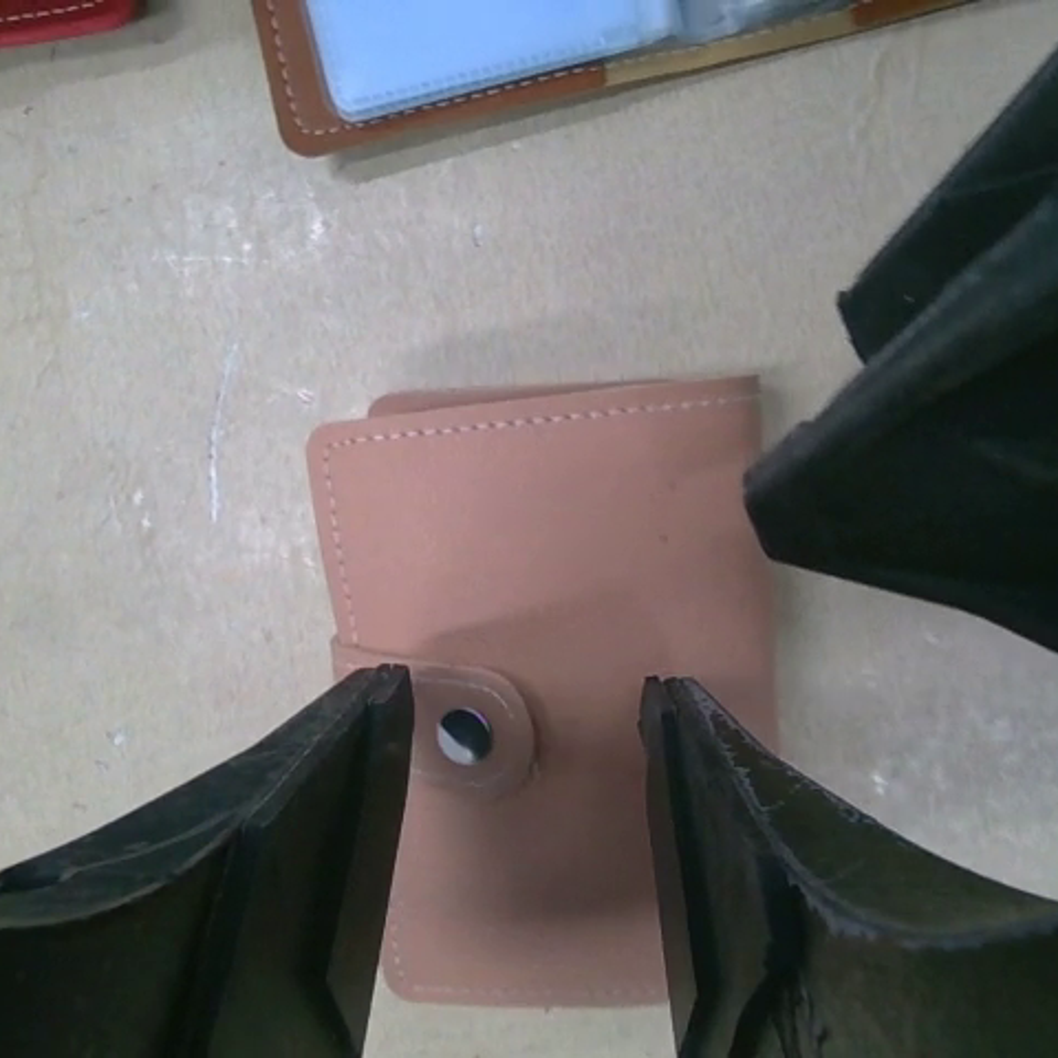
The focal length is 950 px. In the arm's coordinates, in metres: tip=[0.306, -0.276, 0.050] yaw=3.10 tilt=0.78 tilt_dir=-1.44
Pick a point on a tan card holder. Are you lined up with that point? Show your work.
Tan card holder: pixel (545, 567)
Going straight down, the gripper lands at: (535, 682)
Gap right in the picture ≈ 0.001 m
Gap up in the picture ≈ 0.018 m
Picture right, in the arm's axes = (cos(yaw), sin(yaw)) = (cos(3.10), sin(3.10)) = (-0.999, 0.042)
Picture up, in the arm's axes = (-sin(yaw), cos(yaw)) = (-0.042, -0.999)
Move = gap right * picture right + gap up * picture up = 0.001 * (-0.999, 0.042) + 0.018 * (-0.042, -0.999) = (-0.002, -0.018) m
Target = tip + move = (0.306, -0.276) + (-0.002, -0.018) = (0.304, -0.294) m
Distance to move = sqrt((-0.002)^2 + (-0.018)^2) = 0.018 m
Lined up (within 0.02 m)? 0.018 < 0.02, so yes
